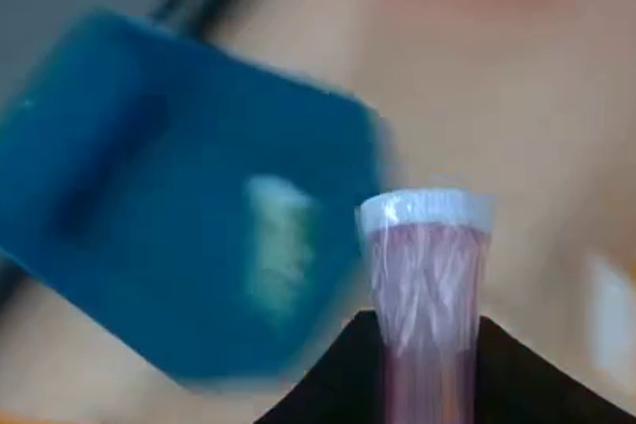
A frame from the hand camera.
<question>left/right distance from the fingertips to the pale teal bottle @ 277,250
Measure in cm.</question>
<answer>6.5 cm left</answer>
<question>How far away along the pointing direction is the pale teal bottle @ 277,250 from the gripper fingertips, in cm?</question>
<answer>14.8 cm</answer>
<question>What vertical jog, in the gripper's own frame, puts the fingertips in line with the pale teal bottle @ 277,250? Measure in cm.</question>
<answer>3.1 cm down</answer>
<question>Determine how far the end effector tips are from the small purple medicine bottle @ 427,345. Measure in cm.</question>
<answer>1.9 cm</answer>
